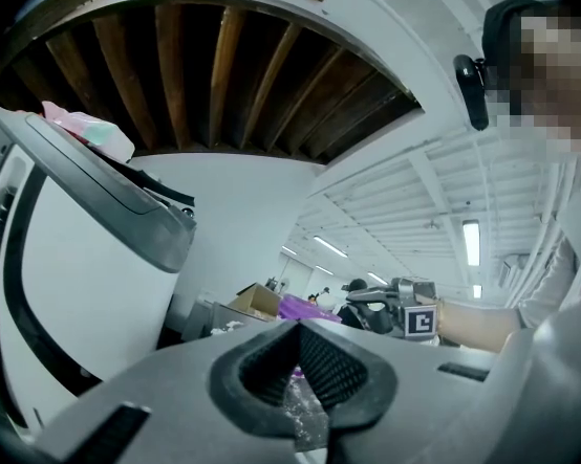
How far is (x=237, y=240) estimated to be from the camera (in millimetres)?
1435

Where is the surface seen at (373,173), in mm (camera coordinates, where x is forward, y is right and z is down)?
(1790, 1038, -749)

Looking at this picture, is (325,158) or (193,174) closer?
(193,174)

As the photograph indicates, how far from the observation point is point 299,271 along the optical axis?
566.8 cm

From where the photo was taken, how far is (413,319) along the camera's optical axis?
187mm

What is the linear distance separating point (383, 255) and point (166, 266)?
13.481 ft

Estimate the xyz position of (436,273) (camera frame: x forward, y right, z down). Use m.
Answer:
(3.044, 3.715, 1.023)

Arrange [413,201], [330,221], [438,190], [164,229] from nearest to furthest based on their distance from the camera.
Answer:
1. [164,229]
2. [438,190]
3. [413,201]
4. [330,221]

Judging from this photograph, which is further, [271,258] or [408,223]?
[408,223]

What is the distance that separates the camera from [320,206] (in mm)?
2994

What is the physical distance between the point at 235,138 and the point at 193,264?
3.844 feet

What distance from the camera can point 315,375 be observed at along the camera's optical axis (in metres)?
0.08

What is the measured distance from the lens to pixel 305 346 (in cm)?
9.0

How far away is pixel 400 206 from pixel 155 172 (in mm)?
2931

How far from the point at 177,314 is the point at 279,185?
62.51 inches

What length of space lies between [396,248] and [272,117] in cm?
339.4

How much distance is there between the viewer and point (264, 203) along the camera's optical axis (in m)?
1.57

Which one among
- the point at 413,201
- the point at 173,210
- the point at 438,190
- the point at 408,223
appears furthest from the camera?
the point at 408,223

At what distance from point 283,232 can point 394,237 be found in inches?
93.18

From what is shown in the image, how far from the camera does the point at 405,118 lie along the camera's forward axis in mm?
918

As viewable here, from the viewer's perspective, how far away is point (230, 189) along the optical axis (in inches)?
55.70

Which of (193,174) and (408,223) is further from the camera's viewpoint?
(408,223)

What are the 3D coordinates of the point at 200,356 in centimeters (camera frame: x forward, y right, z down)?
(5.4, -4.1, 5.6)
